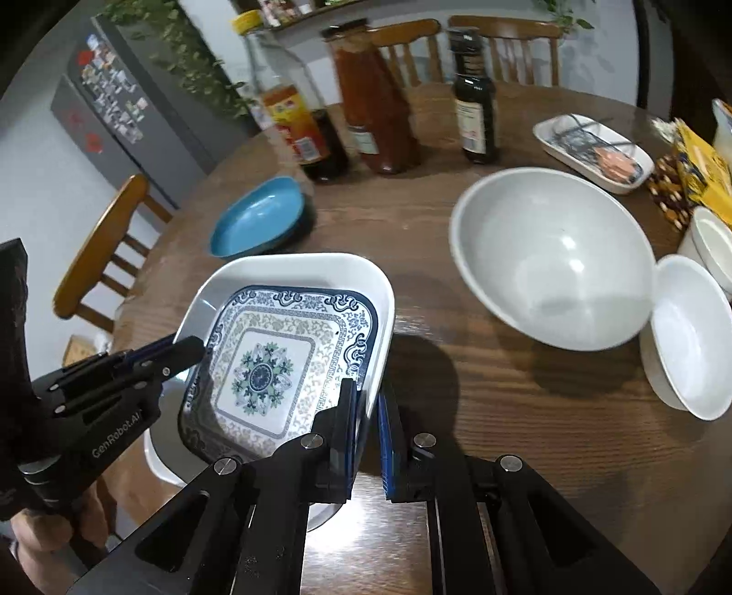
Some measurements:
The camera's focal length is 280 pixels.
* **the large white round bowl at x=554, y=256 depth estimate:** 18 centimeters.
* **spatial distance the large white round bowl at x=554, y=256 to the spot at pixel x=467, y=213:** 8 centimeters.
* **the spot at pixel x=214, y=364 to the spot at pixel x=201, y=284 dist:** 20 centimeters.
